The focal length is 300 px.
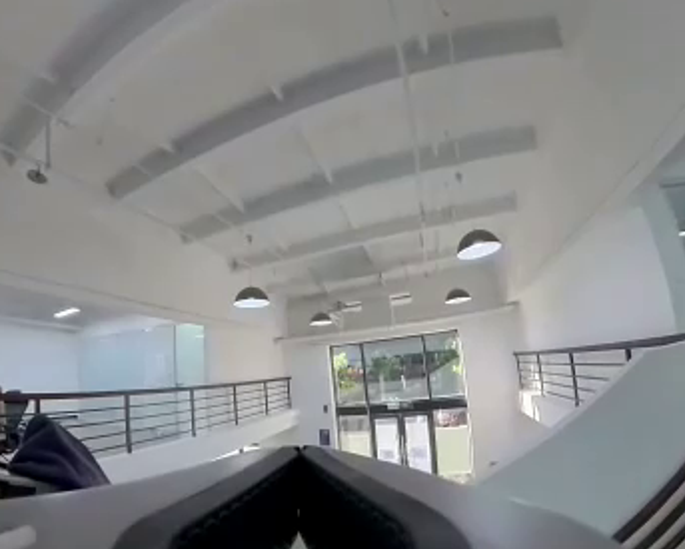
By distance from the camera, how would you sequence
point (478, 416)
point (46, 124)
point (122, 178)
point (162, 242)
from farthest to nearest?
point (478, 416)
point (162, 242)
point (122, 178)
point (46, 124)

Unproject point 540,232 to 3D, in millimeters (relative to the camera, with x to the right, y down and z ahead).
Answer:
(2559, -580, 3672)

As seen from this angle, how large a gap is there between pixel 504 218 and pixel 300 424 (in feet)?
18.931

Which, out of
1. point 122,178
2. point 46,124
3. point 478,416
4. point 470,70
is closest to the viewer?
point 46,124

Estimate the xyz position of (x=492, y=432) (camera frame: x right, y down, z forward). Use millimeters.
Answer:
(3110, 3097, 5431)

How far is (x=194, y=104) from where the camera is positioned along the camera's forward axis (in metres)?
2.280

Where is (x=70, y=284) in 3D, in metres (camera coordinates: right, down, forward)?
(-2.789, 0.035, 2.437)

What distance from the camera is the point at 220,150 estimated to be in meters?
2.675

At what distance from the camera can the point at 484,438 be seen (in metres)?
5.449

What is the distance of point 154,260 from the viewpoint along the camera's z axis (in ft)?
11.979

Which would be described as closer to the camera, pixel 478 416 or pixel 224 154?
pixel 224 154

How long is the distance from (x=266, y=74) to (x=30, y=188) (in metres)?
2.560

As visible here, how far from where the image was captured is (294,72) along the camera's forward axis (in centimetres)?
220.5

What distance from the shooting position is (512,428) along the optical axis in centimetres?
531.6

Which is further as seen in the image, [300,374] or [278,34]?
[300,374]

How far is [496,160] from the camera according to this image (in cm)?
336.4

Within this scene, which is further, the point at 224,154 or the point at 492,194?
the point at 492,194

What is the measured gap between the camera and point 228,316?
4947mm

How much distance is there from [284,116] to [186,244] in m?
2.792

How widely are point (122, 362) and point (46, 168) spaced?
485.2cm

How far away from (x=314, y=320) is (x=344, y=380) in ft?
6.361

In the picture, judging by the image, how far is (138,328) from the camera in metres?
5.067

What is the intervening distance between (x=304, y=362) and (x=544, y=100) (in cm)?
626.3
